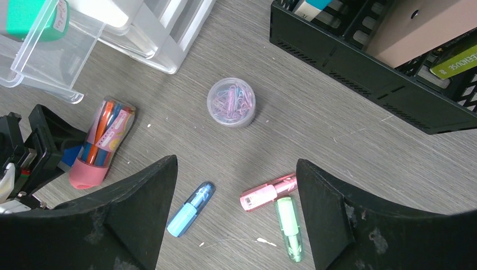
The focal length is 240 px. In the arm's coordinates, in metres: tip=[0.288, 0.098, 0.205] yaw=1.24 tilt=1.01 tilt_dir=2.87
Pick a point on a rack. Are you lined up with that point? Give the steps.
Rack: pixel (432, 102)
Spot straight below the gripper: (250, 165)
Gap right in the image ≈ 0.197 m
Gap up in the image ≈ 0.067 m
Image right, in the arm's axes = (cos(yaw), sin(yaw)) = (cos(1.24), sin(1.24)) = (0.325, 0.946)
Image up, in the arm's axes = (-sin(yaw), cos(yaw)) = (-0.946, 0.325)
Move = gap right × image right + gap up × image up = 0.197 × (0.325, 0.946) + 0.067 × (-0.946, 0.325) = (0.001, 0.208) m
Target = tip + move = (0.288, 0.098) + (0.001, 0.208) = (0.289, 0.306) m
Distance to move = √(0.001² + 0.208²) = 0.208 m
Lined up (within 0.02 m)? 0.208 ≥ 0.02, so no
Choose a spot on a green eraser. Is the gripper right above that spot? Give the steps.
Green eraser: pixel (23, 12)
Spot straight below the gripper: (250, 165)
Gap right in the image ≈ -0.186 m
Gap up in the image ≈ 0.127 m
Image right, in the arm's axes = (cos(yaw), sin(yaw)) = (cos(1.24), sin(1.24)) = (0.325, 0.946)
Image up, in the arm's axes = (-sin(yaw), cos(yaw)) = (-0.946, 0.325)
Move = gap right × image right + gap up × image up = -0.186 × (0.325, 0.946) + 0.127 × (-0.946, 0.325) = (-0.181, -0.135) m
Target = tip + move = (0.288, 0.098) + (-0.181, -0.135) = (0.107, -0.037) m
Distance to move = √((-0.181)² + (-0.135)²) = 0.226 m
Lined up (within 0.02 m)? 0.226 ≥ 0.02, so no
